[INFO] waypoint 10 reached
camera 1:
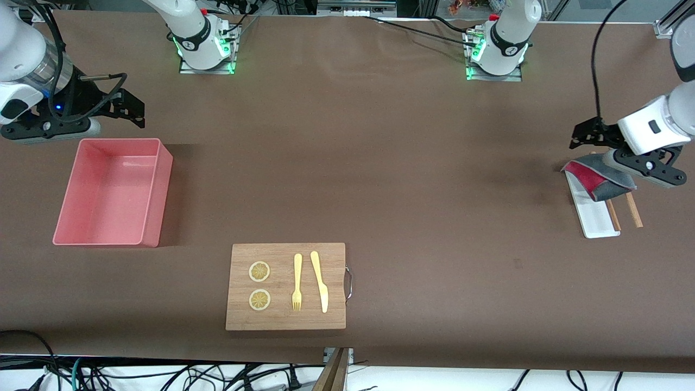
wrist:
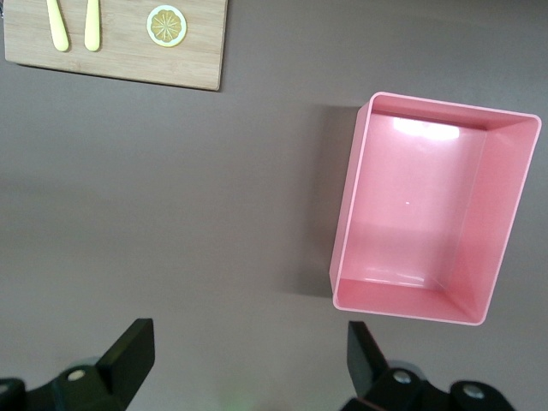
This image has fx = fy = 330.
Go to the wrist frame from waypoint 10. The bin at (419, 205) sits 574 mm from the camera.
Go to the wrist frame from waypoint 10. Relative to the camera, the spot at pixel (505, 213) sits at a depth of 494 mm.
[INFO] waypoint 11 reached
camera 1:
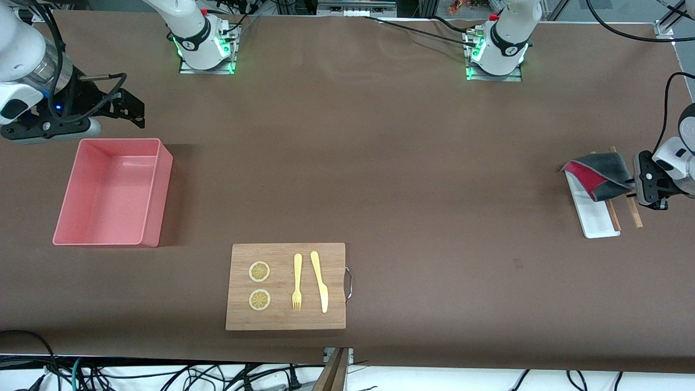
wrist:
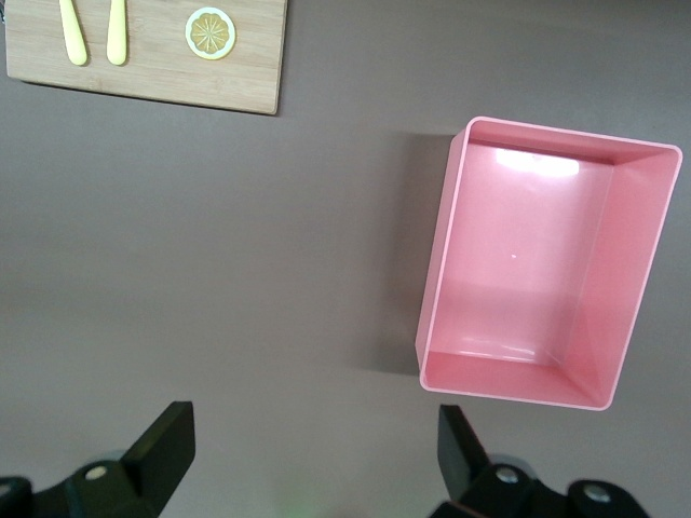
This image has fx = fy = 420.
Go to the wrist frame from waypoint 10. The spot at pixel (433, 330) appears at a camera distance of 620 mm.
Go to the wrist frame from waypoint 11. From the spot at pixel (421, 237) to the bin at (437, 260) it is 71 mm.
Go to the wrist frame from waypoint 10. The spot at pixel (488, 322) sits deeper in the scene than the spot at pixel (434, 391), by 512 mm.
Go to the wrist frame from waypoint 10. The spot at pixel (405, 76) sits 535 mm from the camera.
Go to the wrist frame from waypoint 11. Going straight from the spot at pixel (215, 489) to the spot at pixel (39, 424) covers 279 mm.
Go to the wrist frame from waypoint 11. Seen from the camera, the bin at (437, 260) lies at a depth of 505 mm.
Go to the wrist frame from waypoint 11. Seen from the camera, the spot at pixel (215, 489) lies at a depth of 641 mm.
